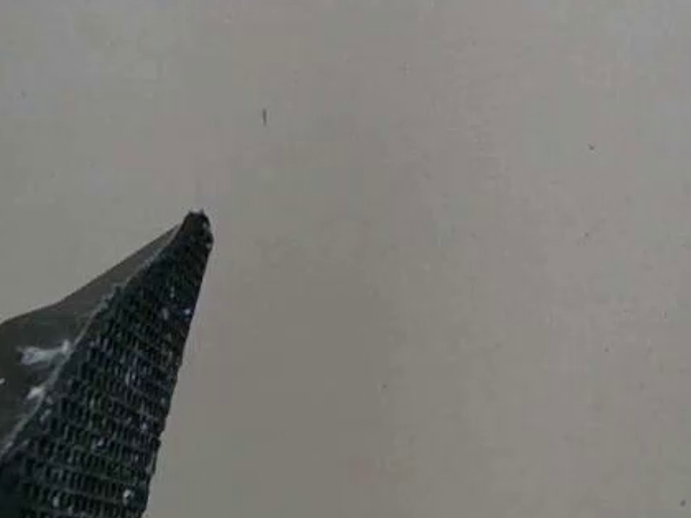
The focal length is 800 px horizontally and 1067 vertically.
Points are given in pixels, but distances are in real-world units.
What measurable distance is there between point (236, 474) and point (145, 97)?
226mm

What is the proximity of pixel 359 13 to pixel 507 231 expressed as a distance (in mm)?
147

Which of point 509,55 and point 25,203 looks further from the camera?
point 25,203

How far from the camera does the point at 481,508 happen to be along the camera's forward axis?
600 mm

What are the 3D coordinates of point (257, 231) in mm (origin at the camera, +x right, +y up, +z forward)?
(-61, 16, 593)

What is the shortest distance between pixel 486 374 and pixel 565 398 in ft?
0.187

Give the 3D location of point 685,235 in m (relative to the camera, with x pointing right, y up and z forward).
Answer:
(0.222, 0.010, 0.502)

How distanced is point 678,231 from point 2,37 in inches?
19.10

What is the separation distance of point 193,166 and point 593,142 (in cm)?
28.1

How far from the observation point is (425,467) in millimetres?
603

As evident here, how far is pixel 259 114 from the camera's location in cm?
56.7

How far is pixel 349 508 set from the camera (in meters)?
0.632

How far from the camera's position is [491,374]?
56.9cm

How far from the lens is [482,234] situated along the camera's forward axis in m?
0.543

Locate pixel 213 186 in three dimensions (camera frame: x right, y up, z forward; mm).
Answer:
(-92, 40, 593)

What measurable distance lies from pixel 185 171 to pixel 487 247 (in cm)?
22.0

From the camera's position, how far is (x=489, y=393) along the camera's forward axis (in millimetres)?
574

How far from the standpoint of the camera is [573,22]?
487 millimetres

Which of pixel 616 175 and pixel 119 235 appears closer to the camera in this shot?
pixel 616 175

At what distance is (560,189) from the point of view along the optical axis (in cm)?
51.9
